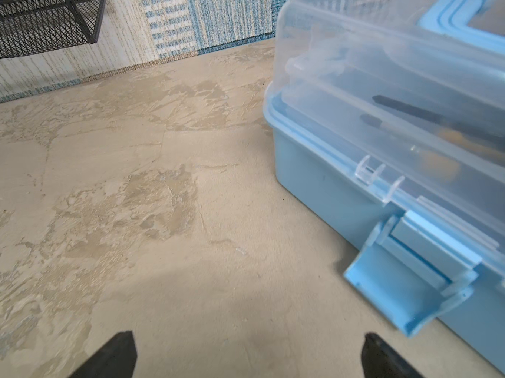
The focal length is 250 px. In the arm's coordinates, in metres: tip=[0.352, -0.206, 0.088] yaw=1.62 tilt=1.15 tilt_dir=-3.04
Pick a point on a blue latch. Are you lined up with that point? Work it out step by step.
Blue latch: pixel (412, 272)
Spot straight below the gripper: (257, 375)
Error right in the image ≈ 0.086 m
Error up in the image ≈ 0.037 m
Image right, in the arm's axes = (cos(yaw), sin(yaw)) = (cos(1.62), sin(1.62)) = (-0.049, 0.999)
Image up, in the arm's axes = (-sin(yaw), cos(yaw)) = (-0.999, -0.049)
Move = error right × image right + error up × image up = 0.086 × (-0.049, 0.999) + 0.037 × (-0.999, -0.049) = (-0.041, 0.084) m
Target = tip + move = (0.352, -0.206) + (-0.041, 0.084) = (0.311, -0.122) m
Distance to move = √((-0.041)² + 0.084²) = 0.093 m
Lined up (within 0.02 m)? 0.093 ≥ 0.02, so no
